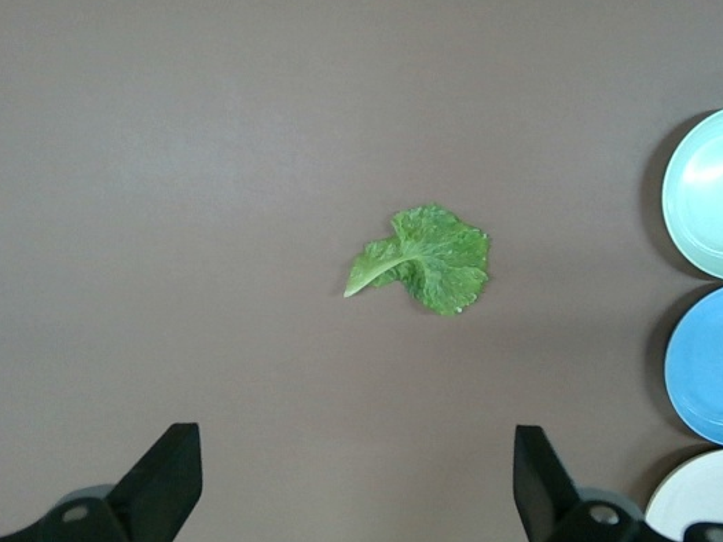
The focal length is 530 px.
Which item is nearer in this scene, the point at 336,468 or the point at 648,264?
the point at 648,264

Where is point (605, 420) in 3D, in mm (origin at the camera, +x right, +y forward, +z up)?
(296, 634, -181)

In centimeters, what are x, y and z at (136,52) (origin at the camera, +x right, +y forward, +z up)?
(-25.6, 61.3, 24.9)

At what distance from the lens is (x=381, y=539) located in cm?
67.4

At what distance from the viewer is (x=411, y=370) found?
64.2cm

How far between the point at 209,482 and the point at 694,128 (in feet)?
2.314

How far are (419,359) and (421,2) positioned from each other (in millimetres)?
412

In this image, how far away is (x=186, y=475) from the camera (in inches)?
5.77

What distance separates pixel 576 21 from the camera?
575mm

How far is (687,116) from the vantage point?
580 millimetres

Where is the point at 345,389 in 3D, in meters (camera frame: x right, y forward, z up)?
(-0.018, 0.651, -0.143)

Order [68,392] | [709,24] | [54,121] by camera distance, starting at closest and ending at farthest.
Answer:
[709,24] < [54,121] < [68,392]

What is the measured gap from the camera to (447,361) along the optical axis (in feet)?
2.093

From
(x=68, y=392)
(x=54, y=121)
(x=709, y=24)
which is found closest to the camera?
(x=709, y=24)

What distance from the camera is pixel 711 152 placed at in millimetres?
576

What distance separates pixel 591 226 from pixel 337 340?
0.328 metres

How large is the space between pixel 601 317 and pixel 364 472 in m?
0.343

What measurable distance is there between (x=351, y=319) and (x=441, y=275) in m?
0.121

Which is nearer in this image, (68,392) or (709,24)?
(709,24)

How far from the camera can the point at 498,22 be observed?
22.90 inches

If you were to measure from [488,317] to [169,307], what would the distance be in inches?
14.99

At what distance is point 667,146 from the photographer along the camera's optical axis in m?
0.587

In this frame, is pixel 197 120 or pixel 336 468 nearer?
pixel 197 120
